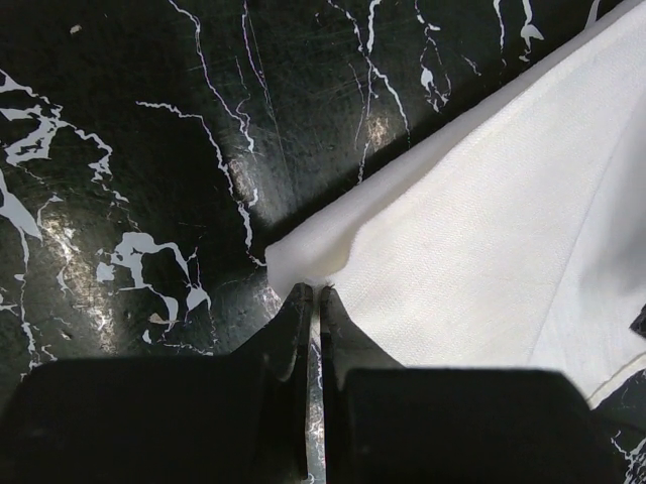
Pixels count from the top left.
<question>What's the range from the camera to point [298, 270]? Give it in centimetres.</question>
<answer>16</answer>
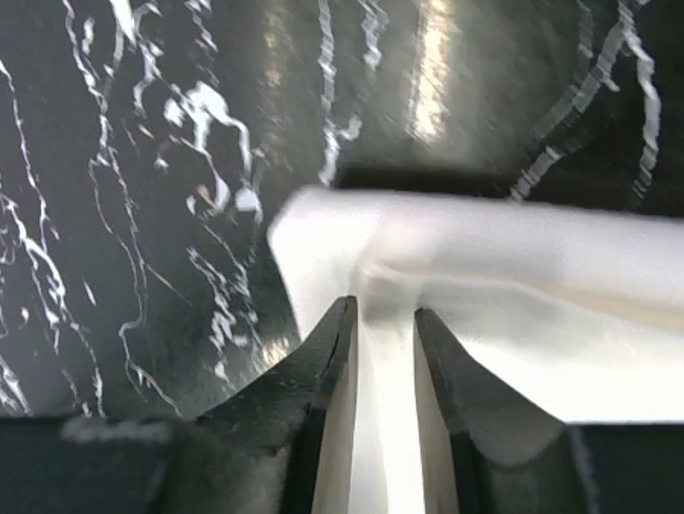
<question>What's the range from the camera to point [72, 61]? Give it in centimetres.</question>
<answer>19</answer>
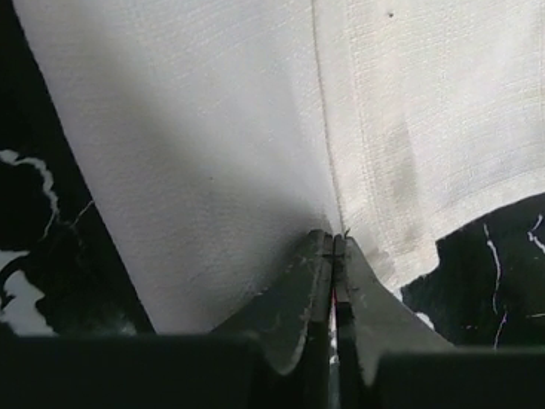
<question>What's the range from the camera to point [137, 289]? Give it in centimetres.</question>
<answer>13</answer>
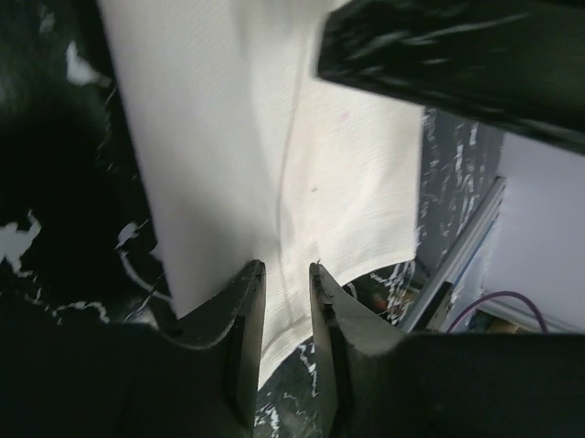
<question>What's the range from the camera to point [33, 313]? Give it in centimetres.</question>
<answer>10</answer>
